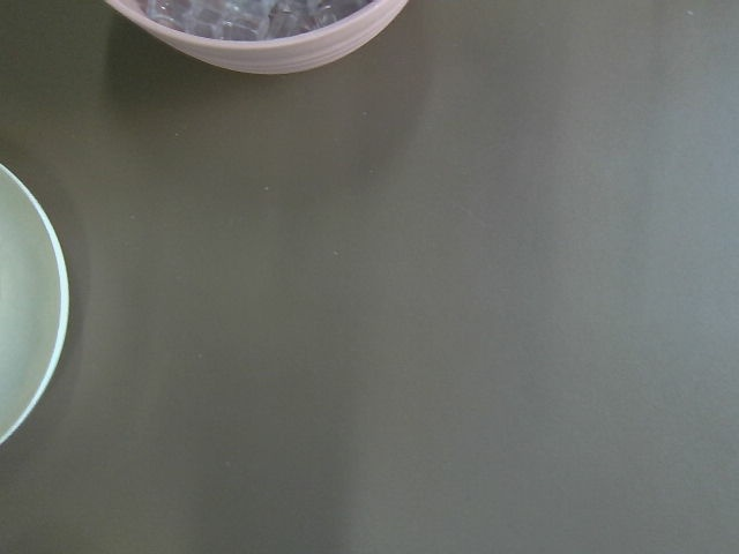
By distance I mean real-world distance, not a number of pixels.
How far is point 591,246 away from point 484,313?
77mm

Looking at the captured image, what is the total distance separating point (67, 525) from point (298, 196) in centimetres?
23.9

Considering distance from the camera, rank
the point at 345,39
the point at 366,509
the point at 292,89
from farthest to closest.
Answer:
the point at 292,89
the point at 366,509
the point at 345,39

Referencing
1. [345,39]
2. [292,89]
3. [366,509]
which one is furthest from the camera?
[292,89]

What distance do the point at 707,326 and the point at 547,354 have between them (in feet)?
0.320

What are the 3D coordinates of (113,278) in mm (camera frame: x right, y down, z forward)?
(-157, 2, 326)

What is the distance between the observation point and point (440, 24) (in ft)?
1.104

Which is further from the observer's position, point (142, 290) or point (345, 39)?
point (142, 290)

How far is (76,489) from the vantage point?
1.036 feet

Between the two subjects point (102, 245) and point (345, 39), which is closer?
point (345, 39)

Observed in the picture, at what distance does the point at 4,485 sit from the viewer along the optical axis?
0.316 m

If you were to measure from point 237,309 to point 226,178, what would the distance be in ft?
0.268

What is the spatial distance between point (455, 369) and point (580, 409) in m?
0.077

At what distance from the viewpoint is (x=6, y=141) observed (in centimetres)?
33.4

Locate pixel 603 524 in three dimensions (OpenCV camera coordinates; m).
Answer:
(0.136, 0.146, 0.311)

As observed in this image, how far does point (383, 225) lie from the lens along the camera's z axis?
32.7 centimetres

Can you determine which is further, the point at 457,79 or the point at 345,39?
the point at 457,79

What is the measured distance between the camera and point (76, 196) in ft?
1.085

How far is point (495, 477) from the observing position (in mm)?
314

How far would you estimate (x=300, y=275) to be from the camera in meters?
0.325

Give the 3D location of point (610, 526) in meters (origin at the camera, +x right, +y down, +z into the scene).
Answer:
(0.140, 0.147, 0.311)

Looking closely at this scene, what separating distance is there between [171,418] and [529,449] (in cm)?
21.3

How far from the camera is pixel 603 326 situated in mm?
320
